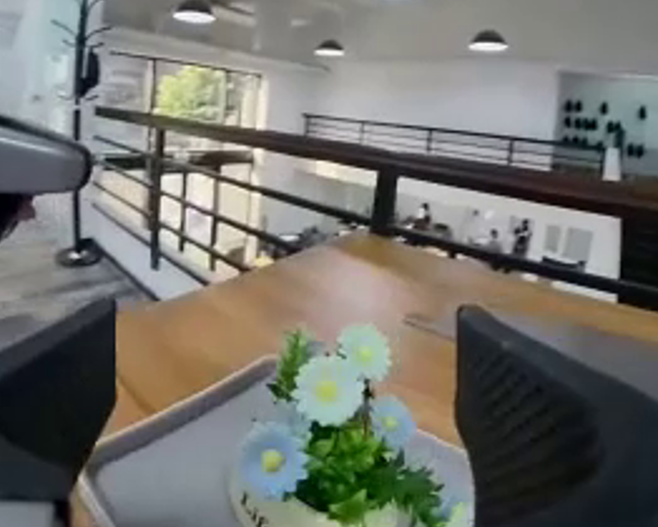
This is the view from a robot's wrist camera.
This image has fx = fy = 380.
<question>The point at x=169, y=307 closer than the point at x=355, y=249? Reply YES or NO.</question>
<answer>YES</answer>
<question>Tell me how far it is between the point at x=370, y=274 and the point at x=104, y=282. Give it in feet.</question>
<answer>Best guess: 6.5 feet.</answer>
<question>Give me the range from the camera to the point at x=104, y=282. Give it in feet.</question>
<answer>7.1 feet or so.</answer>
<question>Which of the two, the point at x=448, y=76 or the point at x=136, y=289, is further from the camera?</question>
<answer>The point at x=448, y=76 is farther.</answer>
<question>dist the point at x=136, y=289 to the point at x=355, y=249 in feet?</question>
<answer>I'd say 5.6 feet.</answer>
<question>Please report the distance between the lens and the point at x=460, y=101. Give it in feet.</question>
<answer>19.7 feet from the camera.</answer>
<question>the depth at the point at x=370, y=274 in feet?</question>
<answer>The point at x=370, y=274 sits about 2.6 feet away.</answer>
